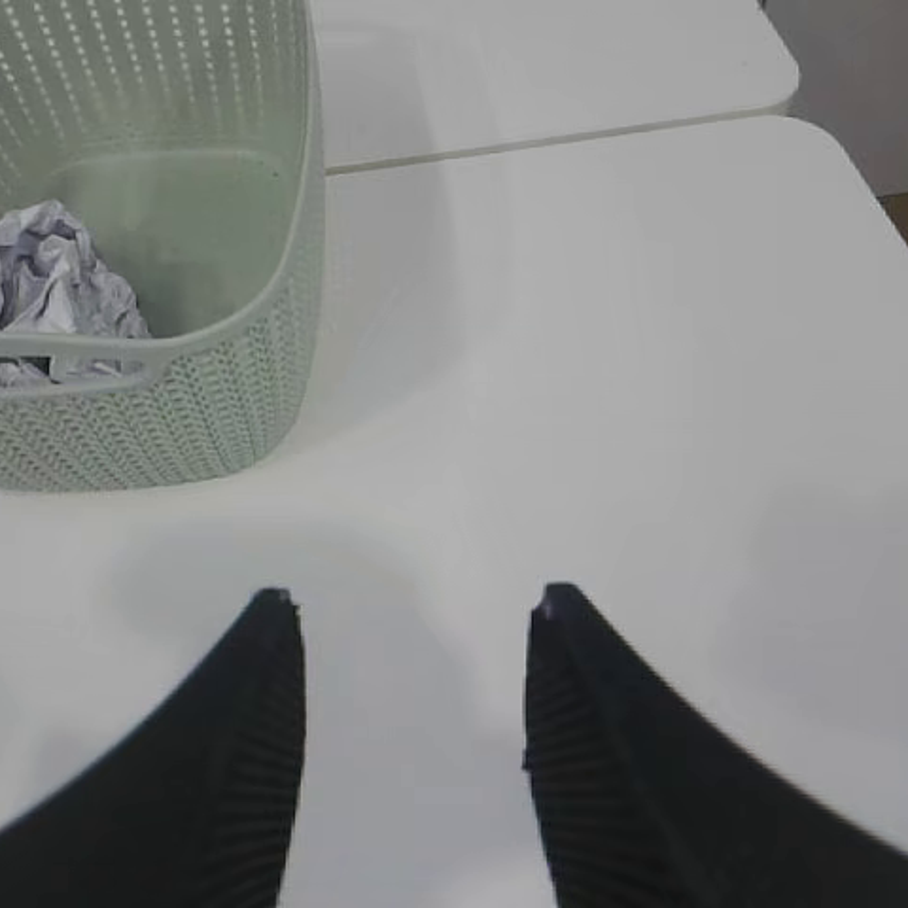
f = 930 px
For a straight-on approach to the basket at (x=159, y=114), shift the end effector 10.4 cm to the left and 2.5 cm up.
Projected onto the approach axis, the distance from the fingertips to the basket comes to 33.3 cm.
